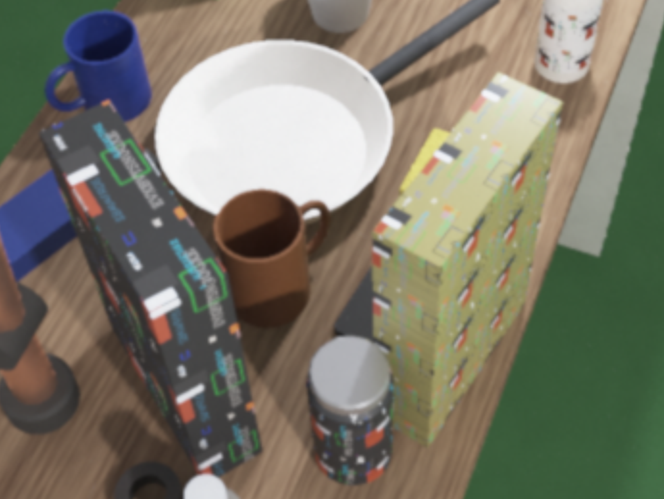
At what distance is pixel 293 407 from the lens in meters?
1.06

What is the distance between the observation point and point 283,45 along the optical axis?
4.122 feet

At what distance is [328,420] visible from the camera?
920 millimetres

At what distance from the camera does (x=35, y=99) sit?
2531 mm

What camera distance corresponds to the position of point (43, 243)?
114.4cm

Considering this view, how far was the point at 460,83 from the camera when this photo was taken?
1274mm

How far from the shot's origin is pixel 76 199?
86.0cm

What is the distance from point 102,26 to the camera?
123.7 cm

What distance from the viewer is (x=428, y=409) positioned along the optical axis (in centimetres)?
97.6
